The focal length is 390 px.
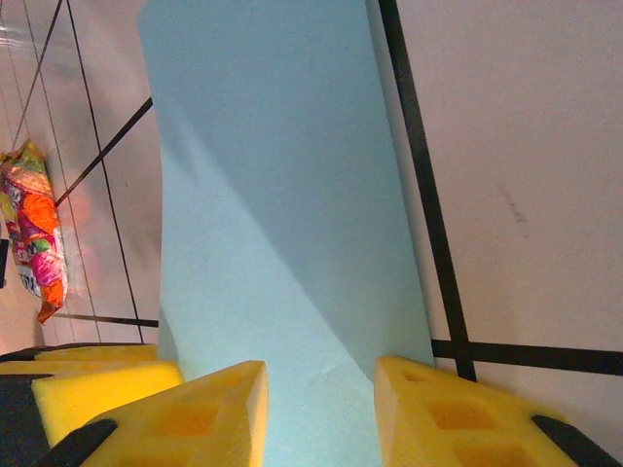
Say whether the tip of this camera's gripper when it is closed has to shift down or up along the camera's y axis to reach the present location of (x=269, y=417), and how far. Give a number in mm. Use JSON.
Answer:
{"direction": "down", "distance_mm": 29}

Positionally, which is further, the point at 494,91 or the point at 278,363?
the point at 278,363

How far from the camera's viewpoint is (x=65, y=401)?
106 millimetres

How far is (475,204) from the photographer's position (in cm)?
7.3

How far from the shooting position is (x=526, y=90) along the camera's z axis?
2.49 inches

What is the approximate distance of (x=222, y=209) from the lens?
0.444 feet

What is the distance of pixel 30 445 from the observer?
0.104 metres

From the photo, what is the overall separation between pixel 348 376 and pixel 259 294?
0.041m

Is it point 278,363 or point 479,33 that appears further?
point 278,363

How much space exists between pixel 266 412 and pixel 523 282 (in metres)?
0.064

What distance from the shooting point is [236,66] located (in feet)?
0.388

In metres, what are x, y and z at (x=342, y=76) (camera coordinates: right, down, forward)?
(0.007, -0.038, 0.090)

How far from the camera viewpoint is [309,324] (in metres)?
0.111

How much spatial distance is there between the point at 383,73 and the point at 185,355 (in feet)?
0.498

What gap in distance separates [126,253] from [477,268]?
20.2 cm

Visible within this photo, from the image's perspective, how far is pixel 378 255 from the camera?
0.298ft

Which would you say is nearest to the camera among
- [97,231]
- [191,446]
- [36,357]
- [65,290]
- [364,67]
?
[191,446]

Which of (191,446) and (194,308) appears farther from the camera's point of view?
(194,308)

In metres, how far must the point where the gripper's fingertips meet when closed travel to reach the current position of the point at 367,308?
0.021

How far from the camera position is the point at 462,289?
0.077 meters

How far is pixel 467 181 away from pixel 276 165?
56mm

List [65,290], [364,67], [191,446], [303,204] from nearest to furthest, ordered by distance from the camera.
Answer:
[191,446] < [364,67] < [303,204] < [65,290]

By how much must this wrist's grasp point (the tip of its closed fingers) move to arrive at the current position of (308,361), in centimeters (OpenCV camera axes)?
(-0.3, 0.2, 2.1)

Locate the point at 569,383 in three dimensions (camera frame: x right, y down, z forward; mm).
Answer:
(45, 25, 66)

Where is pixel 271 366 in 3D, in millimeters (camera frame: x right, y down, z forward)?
(-13, 43, 129)

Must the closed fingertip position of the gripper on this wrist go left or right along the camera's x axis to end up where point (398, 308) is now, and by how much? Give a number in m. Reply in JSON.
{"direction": "right", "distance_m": 0.018}

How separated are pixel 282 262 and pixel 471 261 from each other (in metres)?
0.057
